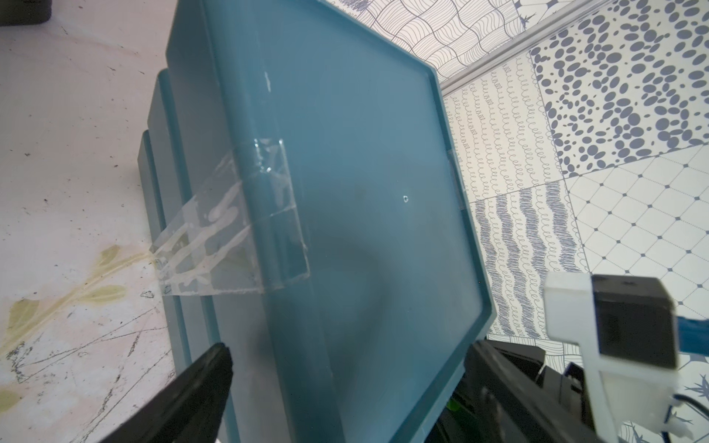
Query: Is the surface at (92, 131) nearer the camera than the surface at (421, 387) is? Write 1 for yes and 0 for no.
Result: 0
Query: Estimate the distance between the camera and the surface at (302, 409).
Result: About 0.079 m.
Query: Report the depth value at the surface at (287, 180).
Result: About 0.086 m.
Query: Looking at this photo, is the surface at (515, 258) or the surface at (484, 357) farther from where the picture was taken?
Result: The surface at (515, 258).
